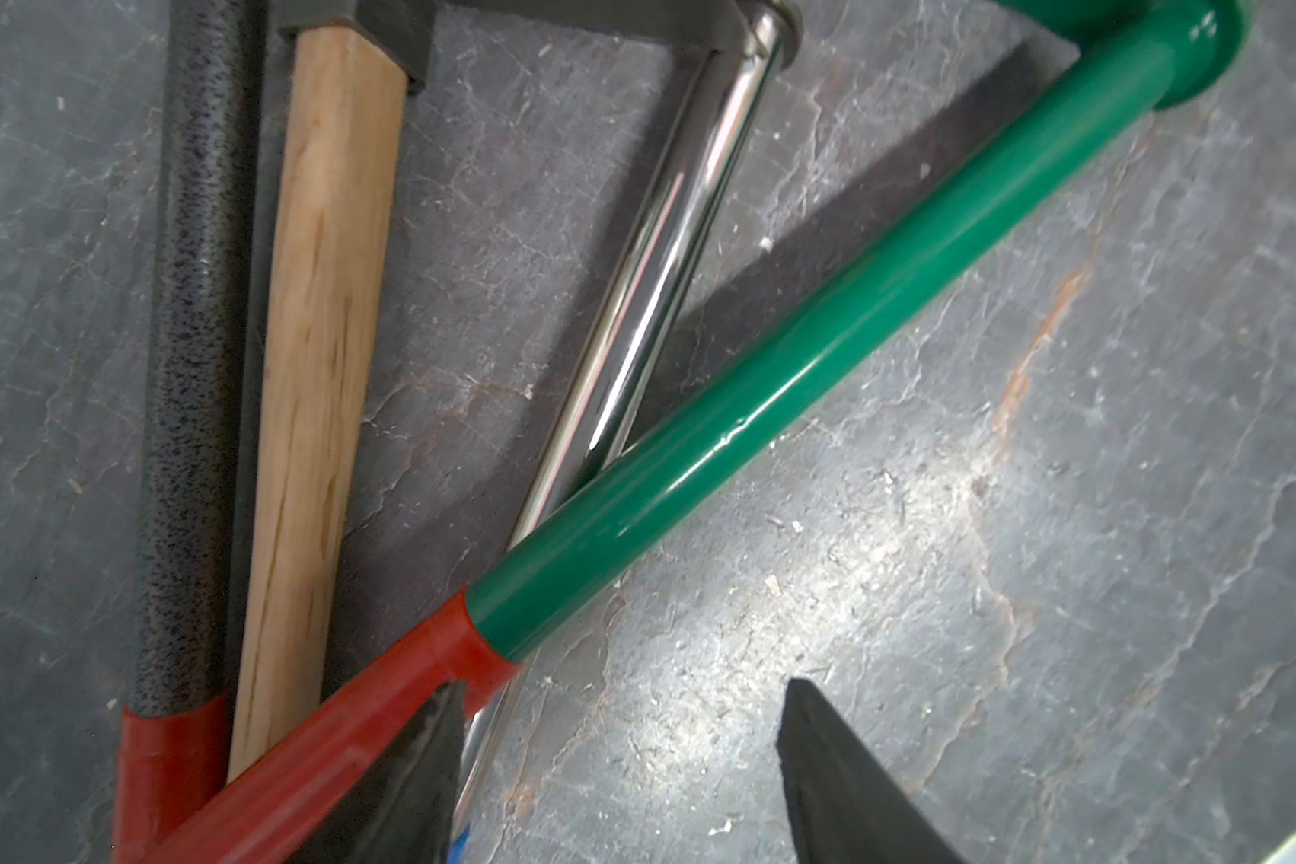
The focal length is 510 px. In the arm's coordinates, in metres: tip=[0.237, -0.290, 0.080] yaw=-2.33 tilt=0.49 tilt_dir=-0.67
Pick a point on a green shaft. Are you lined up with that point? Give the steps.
Green shaft: at (590, 541)
Going straight down, the gripper lands at: (628, 604)
Offset right in the picture ≈ -0.009 m
Offset up in the picture ≈ 0.026 m
Picture right, in the arm's axes = (cos(yaw), sin(yaw)) = (cos(-2.33), sin(-2.33)) = (-0.688, -0.725)
Picture up, in the arm's axes = (-sin(yaw), cos(yaw)) = (0.725, -0.688)
Move = offset right * picture right + offset up * picture up = -0.009 * (-0.688, -0.725) + 0.026 * (0.725, -0.688) = (0.025, -0.011) m
Target = tip + move = (0.237, -0.290) + (0.025, -0.011) = (0.262, -0.301) m
Length of the move = sqrt(0.025^2 + (-0.011)^2) = 0.027 m
Lined up (within 0.02 m)? 0.027 >= 0.02, so no
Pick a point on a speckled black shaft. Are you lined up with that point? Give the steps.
Speckled black shaft: at (194, 518)
Going straight down, the gripper lands at: (628, 604)
Offset right in the picture ≈ -0.126 m
Offset up in the picture ≈ 0.028 m
Picture right, in the arm's axes = (cos(yaw), sin(yaw)) = (cos(-2.33), sin(-2.33)) = (-0.688, -0.725)
Picture up, in the arm's axes = (-sin(yaw), cos(yaw)) = (0.725, -0.688)
Move = offset right * picture right + offset up * picture up = -0.126 * (-0.688, -0.725) + 0.028 * (0.725, -0.688) = (0.107, 0.072) m
Target = tip + move = (0.237, -0.290) + (0.107, 0.072) = (0.344, -0.218) m
Length of the move = sqrt(0.107^2 + 0.072^2) = 0.129 m
Lined up (within 0.02 m)? 0.129 >= 0.02, so no
